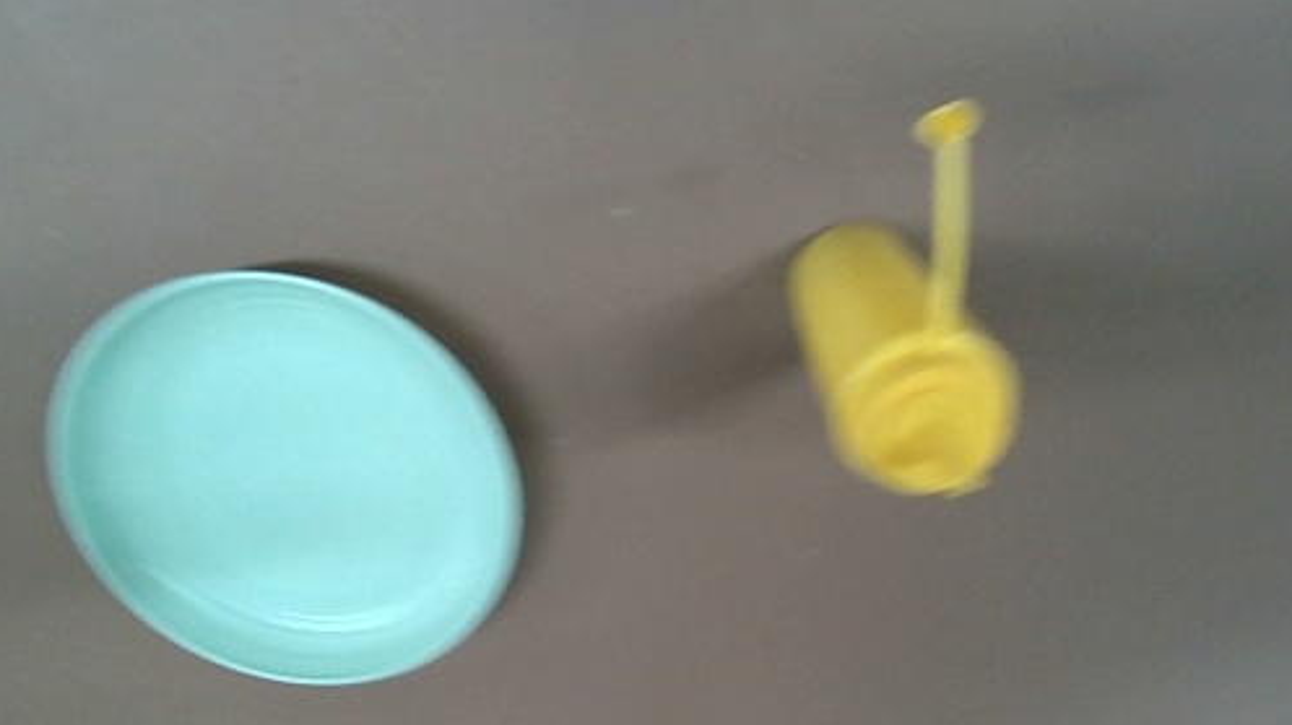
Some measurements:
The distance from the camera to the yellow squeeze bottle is twenty-seven centimetres.
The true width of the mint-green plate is twenty centimetres.
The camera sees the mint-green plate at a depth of forty-five centimetres.
